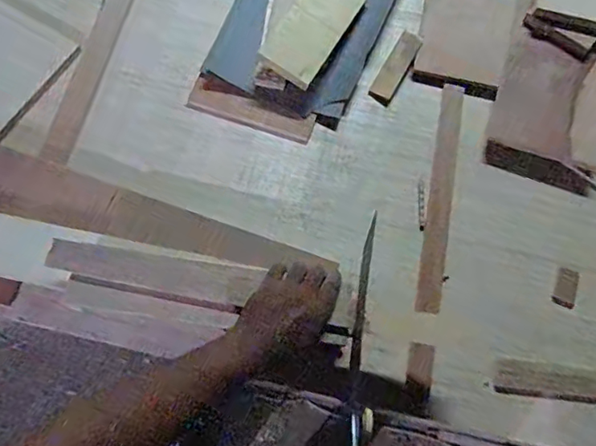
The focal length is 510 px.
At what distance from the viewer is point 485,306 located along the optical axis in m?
0.700

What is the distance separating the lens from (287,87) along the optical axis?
2.543 feet

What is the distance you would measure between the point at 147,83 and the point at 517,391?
2.232ft

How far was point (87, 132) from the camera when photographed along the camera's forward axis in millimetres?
762

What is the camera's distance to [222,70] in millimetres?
782

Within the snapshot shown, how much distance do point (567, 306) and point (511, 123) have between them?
27.9 centimetres

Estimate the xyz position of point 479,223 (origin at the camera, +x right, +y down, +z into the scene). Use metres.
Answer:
(0.258, 0.001, 0.729)

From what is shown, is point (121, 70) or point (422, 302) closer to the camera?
point (422, 302)

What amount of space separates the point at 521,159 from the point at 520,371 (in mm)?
305

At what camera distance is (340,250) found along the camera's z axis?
72.6cm

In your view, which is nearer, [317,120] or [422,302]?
[422,302]

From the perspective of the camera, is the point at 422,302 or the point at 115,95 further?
the point at 115,95

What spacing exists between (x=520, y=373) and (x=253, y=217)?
0.418m

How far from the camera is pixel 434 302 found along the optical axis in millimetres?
697

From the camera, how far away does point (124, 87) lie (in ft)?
2.554

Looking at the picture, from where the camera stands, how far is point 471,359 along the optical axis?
0.677 metres

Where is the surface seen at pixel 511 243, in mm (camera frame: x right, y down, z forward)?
(301, 29, 723)

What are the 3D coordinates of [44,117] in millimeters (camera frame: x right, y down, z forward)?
(-372, -155, 754)

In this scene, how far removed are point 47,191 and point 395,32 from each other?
58.1cm

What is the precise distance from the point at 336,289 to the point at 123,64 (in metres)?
0.480

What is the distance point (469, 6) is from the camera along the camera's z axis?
32.09 inches
